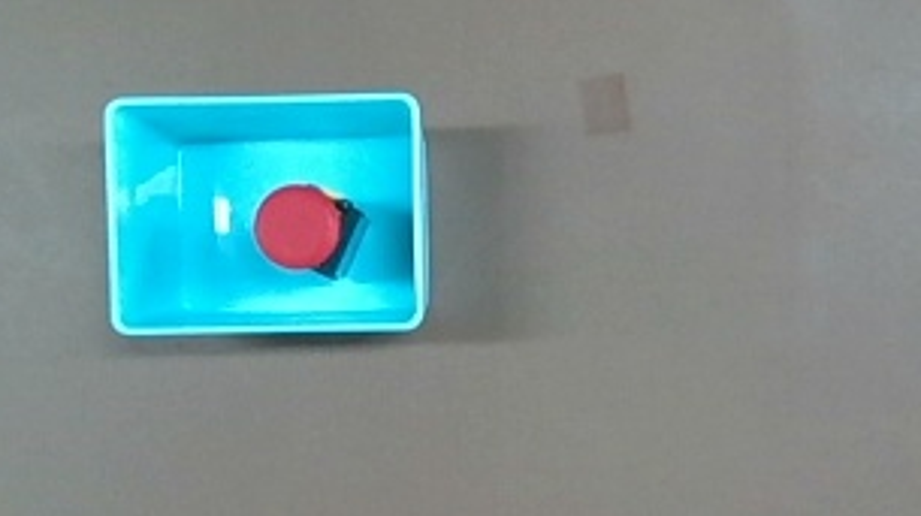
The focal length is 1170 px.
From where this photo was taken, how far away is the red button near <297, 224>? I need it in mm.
524 mm.
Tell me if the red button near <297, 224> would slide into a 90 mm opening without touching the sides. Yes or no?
Yes.
